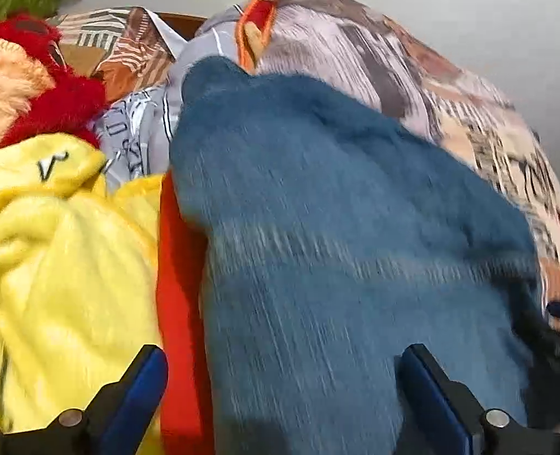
* **distance camera to the surface at (448, 133):** 474 millimeters
* **the yellow fleece at (26, 291) depth (from camera):** 126 millimeters
* **distance camera to the orange cloth at (179, 323):** 150 millimeters
* **measured depth of the jeans at (338, 280):** 120 millimeters
* **depth at the surface at (36, 197):** 157 millimeters
* **nearest pick (the surface at (510, 283), the surface at (140, 207)):** The surface at (510, 283)
* **the surface at (171, 58) vs the surface at (443, 420) depth delta:** 559 millimeters
